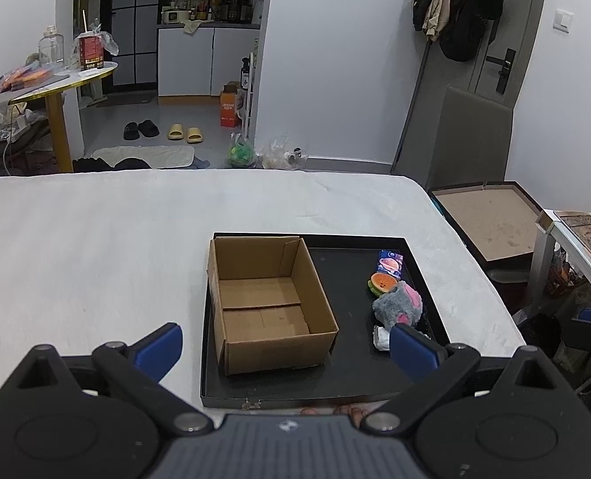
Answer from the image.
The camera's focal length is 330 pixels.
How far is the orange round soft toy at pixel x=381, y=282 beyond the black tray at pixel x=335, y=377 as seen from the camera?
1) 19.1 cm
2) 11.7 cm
2
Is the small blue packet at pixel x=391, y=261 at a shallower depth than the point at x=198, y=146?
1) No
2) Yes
2
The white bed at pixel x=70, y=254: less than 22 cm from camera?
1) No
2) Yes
1
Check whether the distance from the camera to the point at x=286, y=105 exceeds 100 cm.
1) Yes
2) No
1
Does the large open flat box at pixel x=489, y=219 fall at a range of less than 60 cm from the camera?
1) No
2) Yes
1
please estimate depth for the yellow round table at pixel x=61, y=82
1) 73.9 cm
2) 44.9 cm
1
